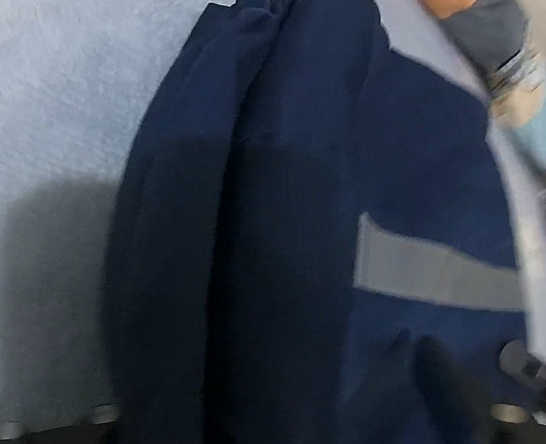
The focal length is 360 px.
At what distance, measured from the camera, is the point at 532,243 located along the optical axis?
44.4 centimetres

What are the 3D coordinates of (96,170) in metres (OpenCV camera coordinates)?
(-0.052, -0.015, 0.097)

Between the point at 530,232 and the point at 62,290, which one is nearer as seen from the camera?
the point at 62,290

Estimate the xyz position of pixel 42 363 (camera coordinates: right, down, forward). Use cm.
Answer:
(-5.8, 3.3, 7.1)

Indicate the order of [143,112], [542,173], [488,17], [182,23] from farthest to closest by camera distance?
[542,173] → [488,17] → [182,23] → [143,112]

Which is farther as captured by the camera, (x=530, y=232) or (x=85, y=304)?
(x=530, y=232)

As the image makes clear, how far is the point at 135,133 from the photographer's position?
0.109 m

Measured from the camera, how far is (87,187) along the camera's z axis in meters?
0.094

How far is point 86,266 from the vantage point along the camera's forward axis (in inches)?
3.46

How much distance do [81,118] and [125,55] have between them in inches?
1.27

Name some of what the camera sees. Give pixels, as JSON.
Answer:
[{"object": "navy jacket", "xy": [287, 179]}]

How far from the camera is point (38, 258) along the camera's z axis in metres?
0.079

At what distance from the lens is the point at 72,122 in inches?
3.76

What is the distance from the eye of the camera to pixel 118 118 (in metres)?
0.107

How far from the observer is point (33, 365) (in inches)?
2.73

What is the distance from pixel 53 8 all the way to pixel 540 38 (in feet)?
4.662

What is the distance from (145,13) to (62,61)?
0.045m
